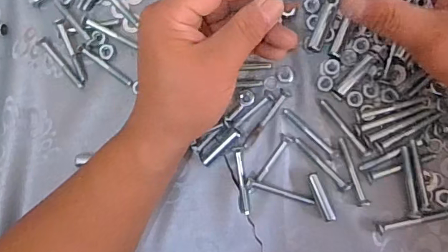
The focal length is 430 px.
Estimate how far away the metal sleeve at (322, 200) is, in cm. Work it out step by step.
Endpoints: (309, 174), (331, 221)
Actual size ≈ 4.1 cm
Size in pixels = √((331 − 309)² + (221 − 174)²) = 52 px
Depth = focal length × actual size ÷ size in pixels = 430 × 4.1 ÷ 52 = 33.9 cm
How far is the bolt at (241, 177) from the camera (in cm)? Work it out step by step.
Endpoints: (238, 147), (246, 215)
Actual size ≈ 5.6 cm
Size in pixels = √((246 − 238)² + (215 − 147)²) = 68 px
Depth = focal length × actual size ÷ size in pixels = 430 × 5.6 ÷ 68 = 35.4 cm
